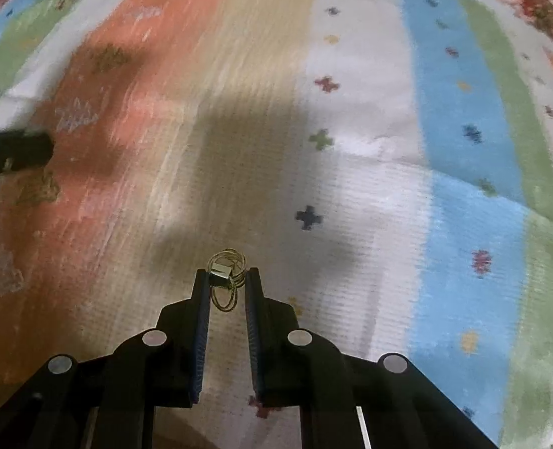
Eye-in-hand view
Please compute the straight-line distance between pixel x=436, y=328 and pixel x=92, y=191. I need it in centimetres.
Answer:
Somewhere around 24.7 cm.
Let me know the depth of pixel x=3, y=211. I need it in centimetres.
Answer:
Its depth is about 16.0 cm.
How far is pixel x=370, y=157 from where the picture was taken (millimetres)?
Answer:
I'd say 207 mm.
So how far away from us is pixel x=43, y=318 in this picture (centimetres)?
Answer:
Roughly 14.8 cm.
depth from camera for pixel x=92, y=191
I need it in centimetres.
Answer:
Depth: 17.9 cm.
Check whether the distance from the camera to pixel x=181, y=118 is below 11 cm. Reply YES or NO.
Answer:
NO
